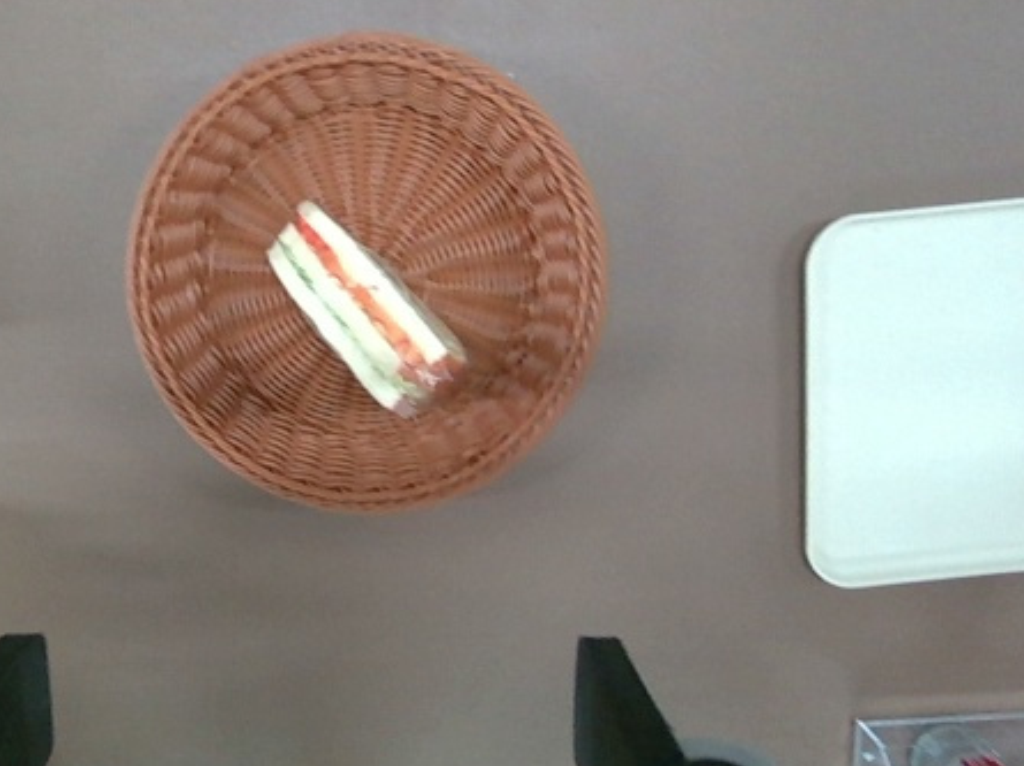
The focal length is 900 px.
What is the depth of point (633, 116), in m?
0.579
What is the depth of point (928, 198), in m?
0.588
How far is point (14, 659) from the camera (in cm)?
13.5
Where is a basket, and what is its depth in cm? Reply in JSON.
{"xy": [396, 132], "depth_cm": 56.8}
